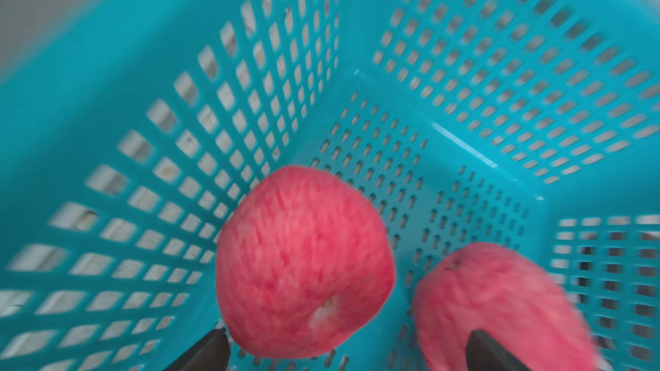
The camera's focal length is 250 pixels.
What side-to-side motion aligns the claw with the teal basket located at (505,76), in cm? 9 cm to the right or so.
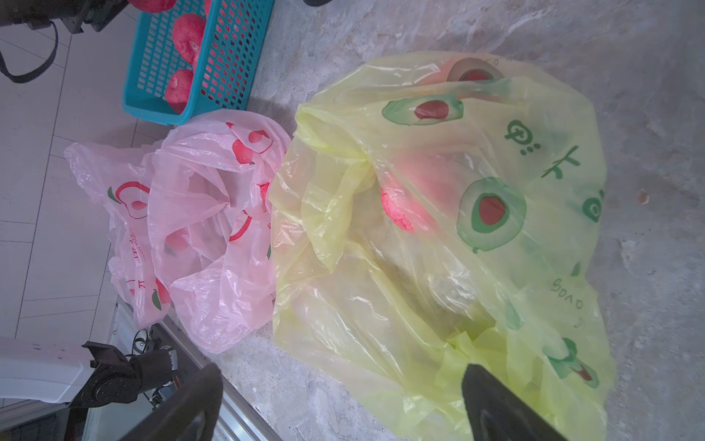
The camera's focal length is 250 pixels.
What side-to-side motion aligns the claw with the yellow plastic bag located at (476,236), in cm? 8 cm to the right or so.
